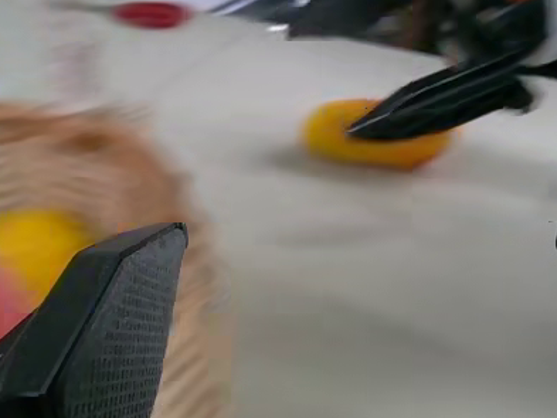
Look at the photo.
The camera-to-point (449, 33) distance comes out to 24.9 centimetres.
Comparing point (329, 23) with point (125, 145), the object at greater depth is point (329, 23).
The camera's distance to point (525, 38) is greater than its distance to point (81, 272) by 15.8 centimetres.
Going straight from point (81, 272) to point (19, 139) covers 19.5 centimetres.
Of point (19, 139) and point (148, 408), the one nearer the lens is point (148, 408).
